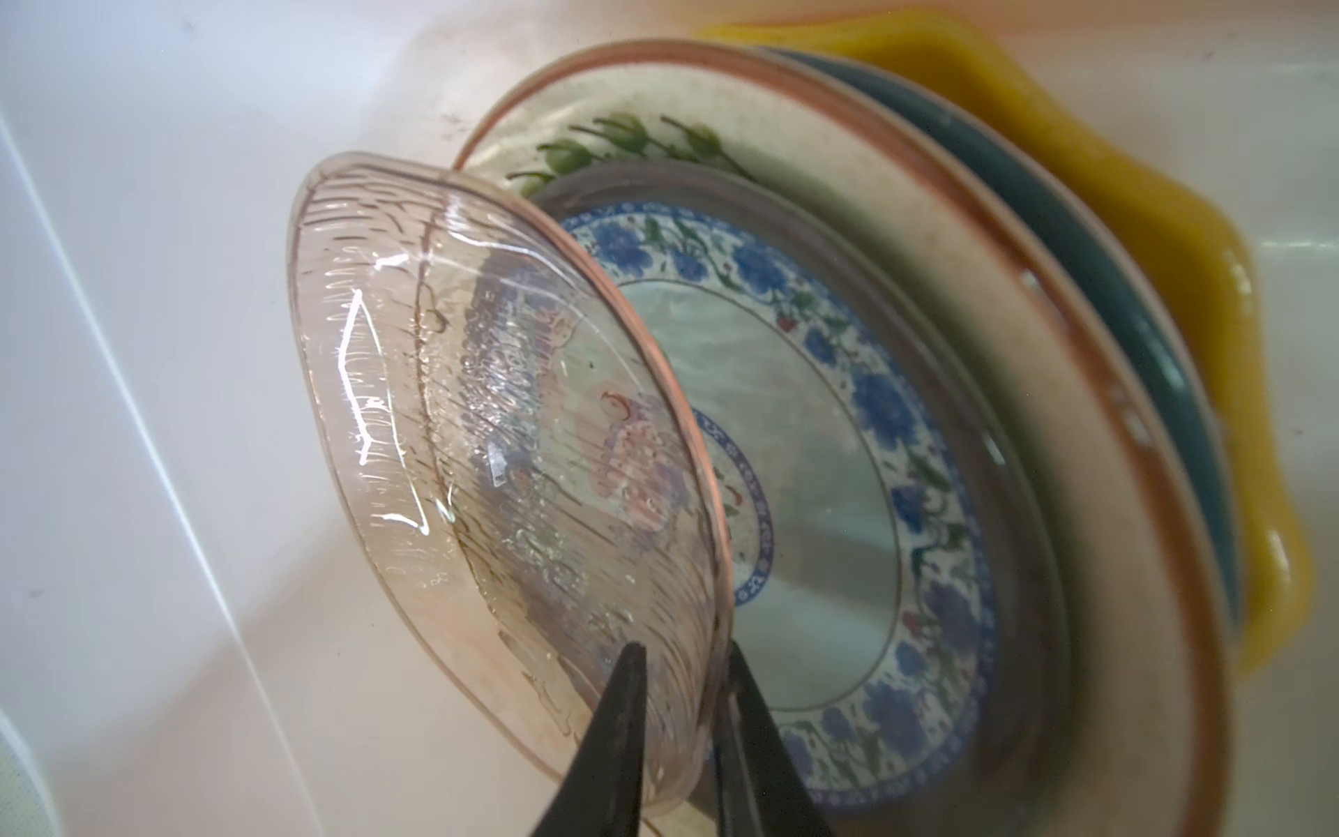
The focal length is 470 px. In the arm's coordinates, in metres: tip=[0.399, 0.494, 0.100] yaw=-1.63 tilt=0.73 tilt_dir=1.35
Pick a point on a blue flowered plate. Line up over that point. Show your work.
Blue flowered plate: at (899, 620)
Where the gripper would land: (746, 587)
Offset right in the picture ≈ 0.034 m
Offset up in the picture ≈ 0.013 m, ignoring height (the point only appears below the landing spot because of the viewpoint)
Picture right, in the arm's axes = (cos(yaw), sin(yaw)) = (cos(-1.63), sin(-1.63)) = (-0.059, -0.998)
Picture up, in the arm's axes = (-sin(yaw), cos(yaw)) = (0.998, -0.059)
Move = offset right × picture right + offset up × picture up = 0.034 × (-0.059, -0.998) + 0.013 × (0.998, -0.059) = (0.011, -0.035) m
New position = tip + move = (0.399, 0.494) + (0.011, -0.035) = (0.410, 0.459) m
Length of the move = √(0.011² + (-0.035)²) = 0.037 m
Already lined up (within 0.02 m)? 0.037 ≥ 0.02, so no
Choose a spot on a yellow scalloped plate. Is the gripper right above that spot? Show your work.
Yellow scalloped plate: at (1178, 236)
Where the gripper would land: (746, 587)
Offset right in the picture ≈ 0.056 m
Offset up in the picture ≈ 0.077 m
Picture right, in the arm's axes = (cos(yaw), sin(yaw)) = (cos(-1.63), sin(-1.63)) = (-0.059, -0.998)
Picture up, in the arm's axes = (-sin(yaw), cos(yaw)) = (0.998, -0.059)
Move = offset right × picture right + offset up × picture up = 0.056 × (-0.059, -0.998) + 0.077 × (0.998, -0.059) = (0.074, -0.060) m
New position = tip + move = (0.399, 0.494) + (0.074, -0.060) = (0.473, 0.434) m
Length of the move = √(0.074² + (-0.060)²) = 0.095 m
Lined up (within 0.02 m)? 0.095 ≥ 0.02, so no
